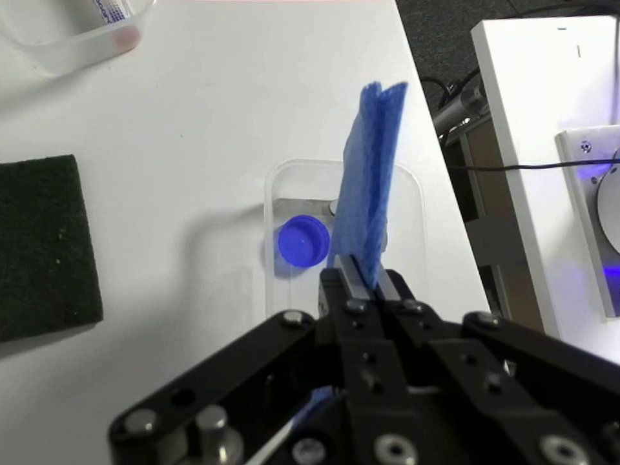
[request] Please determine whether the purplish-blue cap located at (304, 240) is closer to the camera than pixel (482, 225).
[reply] yes
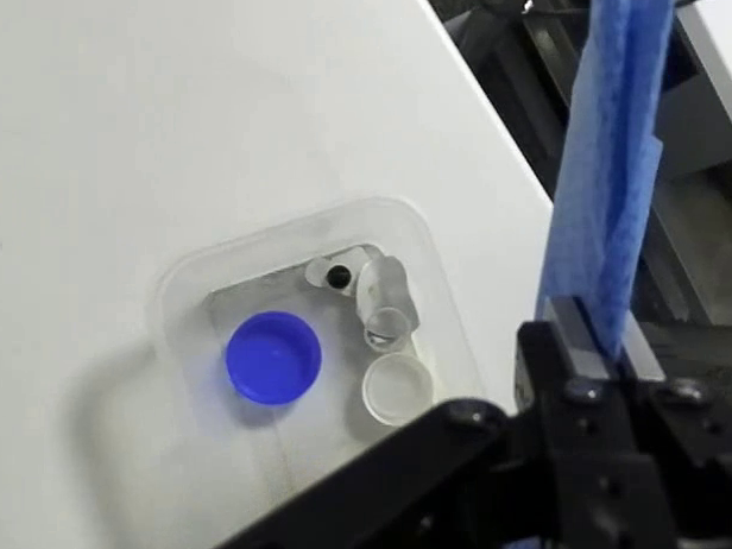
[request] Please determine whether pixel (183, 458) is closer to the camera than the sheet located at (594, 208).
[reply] no
